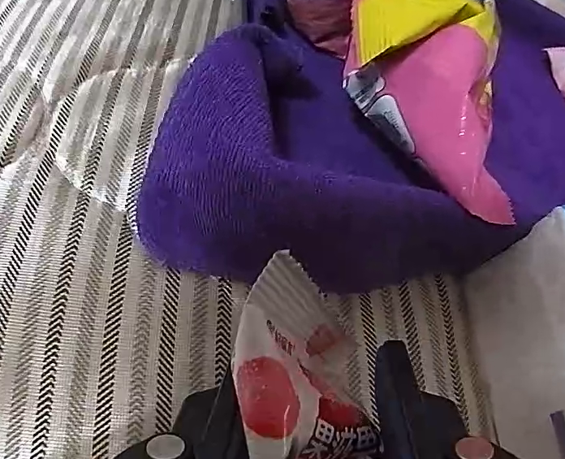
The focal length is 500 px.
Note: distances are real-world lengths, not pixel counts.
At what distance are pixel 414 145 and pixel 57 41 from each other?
14.9cm

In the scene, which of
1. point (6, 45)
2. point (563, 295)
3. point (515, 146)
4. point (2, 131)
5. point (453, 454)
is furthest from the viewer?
point (515, 146)

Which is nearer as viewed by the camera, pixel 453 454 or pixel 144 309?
pixel 453 454

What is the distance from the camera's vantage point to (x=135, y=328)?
5.28 inches

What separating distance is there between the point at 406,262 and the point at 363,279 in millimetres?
14

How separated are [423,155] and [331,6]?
8.3 cm

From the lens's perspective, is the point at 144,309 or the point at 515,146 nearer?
the point at 144,309

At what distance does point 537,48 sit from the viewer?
308mm

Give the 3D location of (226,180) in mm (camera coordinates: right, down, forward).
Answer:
(-15, -13, 132)

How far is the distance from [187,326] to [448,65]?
111 mm

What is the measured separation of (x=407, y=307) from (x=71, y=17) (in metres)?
0.184

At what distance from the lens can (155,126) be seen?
0.577 ft

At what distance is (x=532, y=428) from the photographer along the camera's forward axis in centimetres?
13.4

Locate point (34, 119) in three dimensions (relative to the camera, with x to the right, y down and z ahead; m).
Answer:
(-0.089, -0.039, 0.160)

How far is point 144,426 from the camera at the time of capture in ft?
0.393

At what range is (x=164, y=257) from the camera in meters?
0.145

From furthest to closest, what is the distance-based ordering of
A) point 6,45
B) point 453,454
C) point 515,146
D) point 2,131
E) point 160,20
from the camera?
point 515,146, point 160,20, point 6,45, point 2,131, point 453,454

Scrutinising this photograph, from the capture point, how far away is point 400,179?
192 millimetres

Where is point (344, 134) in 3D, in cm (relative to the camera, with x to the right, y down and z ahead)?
(2.5, -3.8, 19.8)

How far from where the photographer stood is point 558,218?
0.138m

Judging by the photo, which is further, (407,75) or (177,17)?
(177,17)

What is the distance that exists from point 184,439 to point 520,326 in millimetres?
120

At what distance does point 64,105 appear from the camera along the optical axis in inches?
6.59
